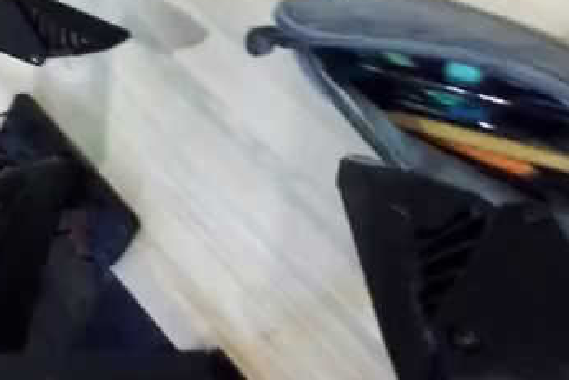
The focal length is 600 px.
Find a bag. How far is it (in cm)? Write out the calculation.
Position in the image: (487, 91)
Edge pixels: (441, 149), (487, 12)
Apparent size = sqrt((487 - 441)^2 + (149 - 12)^2) = 145 px
Real size: about 8.6 cm
Depth = focal length * real size / apparent size = 600 * 8.6 / 145 = 35.6 cm
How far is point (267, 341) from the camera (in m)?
0.518
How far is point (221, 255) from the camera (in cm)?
53.3
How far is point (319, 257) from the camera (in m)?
0.479
